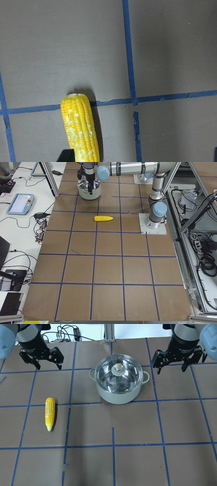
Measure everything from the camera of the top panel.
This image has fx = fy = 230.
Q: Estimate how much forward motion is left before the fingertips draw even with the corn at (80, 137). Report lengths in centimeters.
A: 21.1
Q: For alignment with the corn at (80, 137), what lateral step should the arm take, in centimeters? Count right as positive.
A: -8.8
